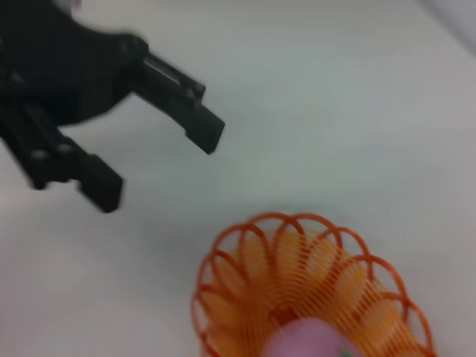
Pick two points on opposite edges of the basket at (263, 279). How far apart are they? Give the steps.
True size ≈ 14.2 cm
Edge pixels: (196, 284), (403, 284)
Apparent size = 403 - 196 = 207 px
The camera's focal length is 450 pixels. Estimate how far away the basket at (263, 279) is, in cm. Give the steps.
Distance = focal length * true size / apparent size = 450 * 14.2 / 207 = 30.9 cm
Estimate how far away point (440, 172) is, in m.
0.38
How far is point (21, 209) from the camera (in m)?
0.37
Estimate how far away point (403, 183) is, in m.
0.38
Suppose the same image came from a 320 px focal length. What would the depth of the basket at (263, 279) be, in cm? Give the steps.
Distance = focal length * true size / apparent size = 320 * 14.2 / 207 = 22.0 cm
